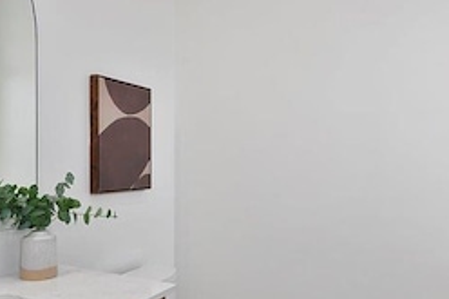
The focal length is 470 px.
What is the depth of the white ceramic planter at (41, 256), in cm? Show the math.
Edge pixels: (38, 231), (38, 281)
True span ≈ 16.1 cm
Span in pixels = 281 - 231 = 50 px
Depth = focal length × true span / span in pixels = 470 × 16.1 / 50 = 151.3 cm
